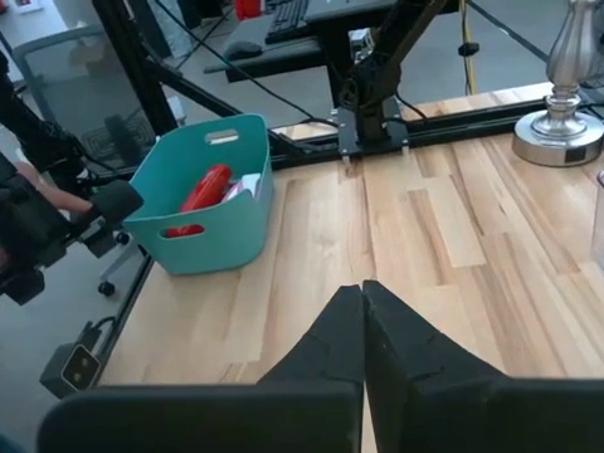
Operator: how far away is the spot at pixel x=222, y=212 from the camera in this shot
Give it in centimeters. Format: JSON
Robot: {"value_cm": 50.6}
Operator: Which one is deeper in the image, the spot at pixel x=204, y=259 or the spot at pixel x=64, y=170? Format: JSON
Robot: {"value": "spot at pixel x=64, y=170"}
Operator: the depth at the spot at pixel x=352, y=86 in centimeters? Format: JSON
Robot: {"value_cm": 67.3}
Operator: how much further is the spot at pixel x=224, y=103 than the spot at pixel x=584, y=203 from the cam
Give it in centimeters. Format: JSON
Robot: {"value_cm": 19.0}
